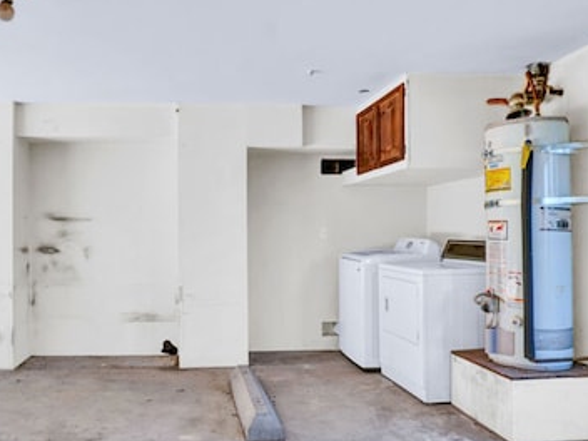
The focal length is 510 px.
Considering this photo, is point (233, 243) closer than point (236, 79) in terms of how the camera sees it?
No

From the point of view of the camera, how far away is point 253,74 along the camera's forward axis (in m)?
3.80

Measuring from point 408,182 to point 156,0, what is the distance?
3264 mm

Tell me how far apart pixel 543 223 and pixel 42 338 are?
4.50 meters

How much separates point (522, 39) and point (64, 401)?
13.1 feet

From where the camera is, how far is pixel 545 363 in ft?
11.0

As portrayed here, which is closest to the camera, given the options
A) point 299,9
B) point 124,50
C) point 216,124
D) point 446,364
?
point 299,9

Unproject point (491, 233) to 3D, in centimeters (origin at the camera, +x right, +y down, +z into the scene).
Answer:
(128, 8, 354)

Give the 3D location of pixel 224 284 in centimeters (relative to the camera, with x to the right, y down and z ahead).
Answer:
(-66, 60, 468)

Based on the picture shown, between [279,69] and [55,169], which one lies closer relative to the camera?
[279,69]

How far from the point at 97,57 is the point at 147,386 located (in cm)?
259

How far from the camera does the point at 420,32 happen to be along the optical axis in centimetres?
314

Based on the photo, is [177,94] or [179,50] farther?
[177,94]

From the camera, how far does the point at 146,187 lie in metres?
5.07

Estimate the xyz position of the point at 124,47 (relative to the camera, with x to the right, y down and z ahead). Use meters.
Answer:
(-1.10, -1.12, 3.17)

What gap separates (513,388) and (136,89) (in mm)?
3468

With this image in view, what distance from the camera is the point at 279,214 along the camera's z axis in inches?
211

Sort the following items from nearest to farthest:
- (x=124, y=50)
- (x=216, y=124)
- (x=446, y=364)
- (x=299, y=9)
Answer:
(x=299, y=9) → (x=124, y=50) → (x=446, y=364) → (x=216, y=124)

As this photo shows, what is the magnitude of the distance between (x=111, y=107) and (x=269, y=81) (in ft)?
5.45

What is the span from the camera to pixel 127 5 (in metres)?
2.58

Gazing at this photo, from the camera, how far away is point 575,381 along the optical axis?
3.28m

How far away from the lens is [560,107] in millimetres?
3727

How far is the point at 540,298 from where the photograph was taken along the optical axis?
10.9 ft
